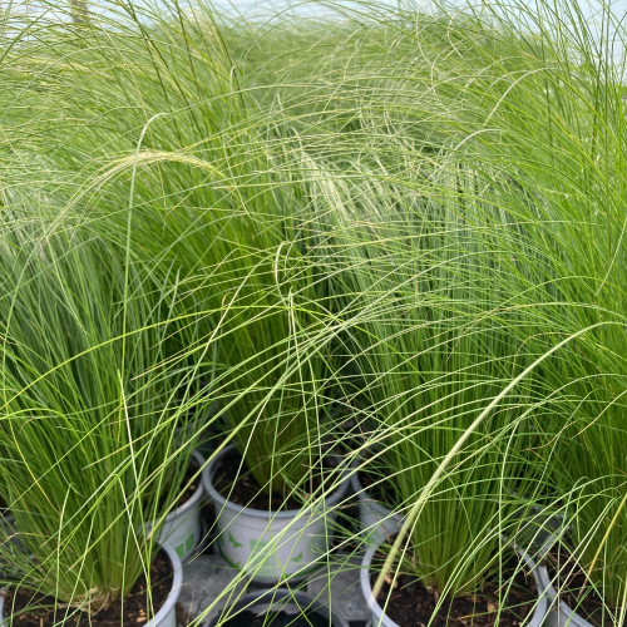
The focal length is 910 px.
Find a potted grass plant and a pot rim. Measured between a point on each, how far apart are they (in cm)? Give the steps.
Potted grass plant: pixel (276, 438), depth ≈ 103.4 cm
Pot rim: pixel (263, 512), depth ≈ 106.6 cm
Difference in the image plane ≈ 9.2 cm
Depth difference = 106.6 − 103.4 = 3.2 cm
Distance = √(difference in the image plane² + depth difference²) = √(9.2² + 3.2²) = 9.7 cm
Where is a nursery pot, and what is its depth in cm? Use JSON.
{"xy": [271, 533], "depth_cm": 104.7}
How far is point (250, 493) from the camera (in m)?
1.13
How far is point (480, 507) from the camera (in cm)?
92.2
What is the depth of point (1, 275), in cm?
96.6
